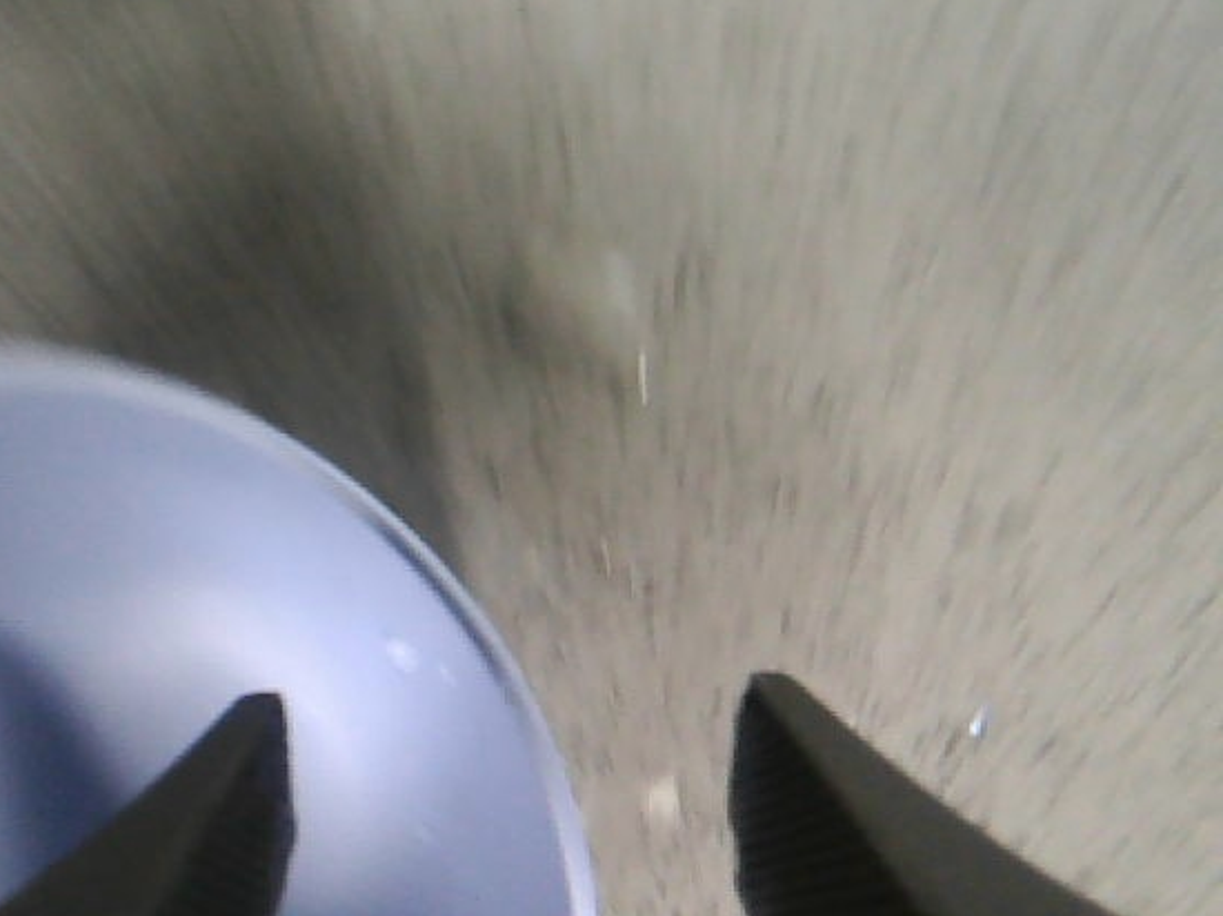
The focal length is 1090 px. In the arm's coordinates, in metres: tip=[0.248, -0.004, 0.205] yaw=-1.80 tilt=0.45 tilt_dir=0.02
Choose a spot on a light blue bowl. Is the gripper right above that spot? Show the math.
Light blue bowl: at (63, 552)
Where the gripper would land: (541, 736)
Gap right in the image ≈ -0.071 m
Gap up in the image ≈ 0.026 m
Image right, in the arm's axes = (cos(yaw), sin(yaw)) = (cos(-1.80), sin(-1.80)) = (-0.227, -0.974)
Image up, in the arm's axes = (-sin(yaw), cos(yaw)) = (0.974, -0.227)
Move = gap right × image right + gap up × image up = -0.071 × (-0.227, -0.974) + 0.026 × (0.974, -0.227) = (0.041, 0.063) m
Target = tip + move = (0.248, -0.004) + (0.041, 0.063) = (0.289, 0.059) m
Distance to move = √(0.041² + 0.063²) = 0.075 m
Lined up (within 0.02 m)? 0.075 ≥ 0.02, so no
